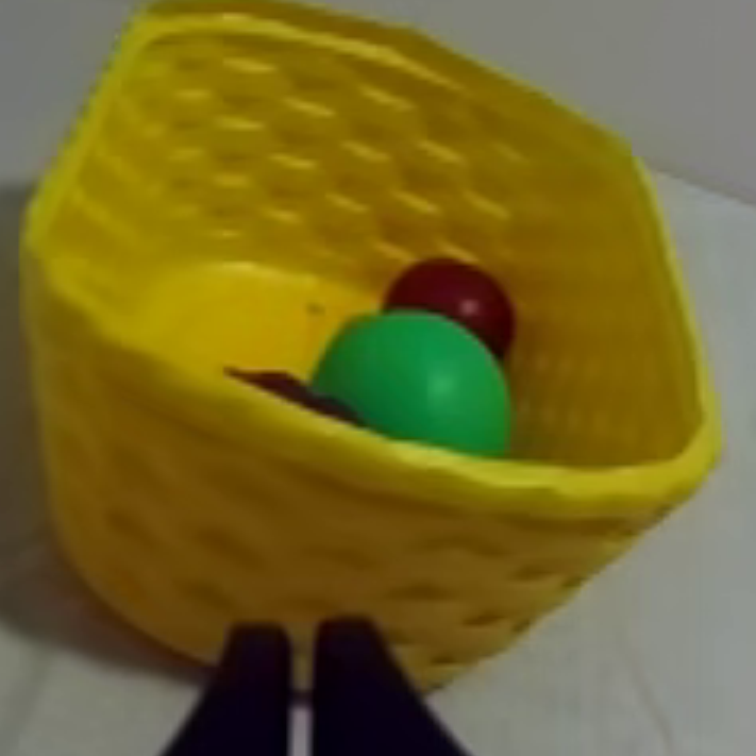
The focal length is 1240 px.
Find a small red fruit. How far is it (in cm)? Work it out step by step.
Position in the image: (441, 275)
Edges: (402, 274), (515, 325)
Size in the image = sqrt((515 - 402)^2 + (325 - 274)^2) = 124 px
Physical size: about 4.2 cm
Distance = focal length * physical size / size in the image = 1240 * 4.2 / 124 = 42.0 cm
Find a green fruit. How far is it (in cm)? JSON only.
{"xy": [413, 371], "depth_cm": 34.2}
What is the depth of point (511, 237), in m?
0.418
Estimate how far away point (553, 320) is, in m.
0.390
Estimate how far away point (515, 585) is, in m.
0.260
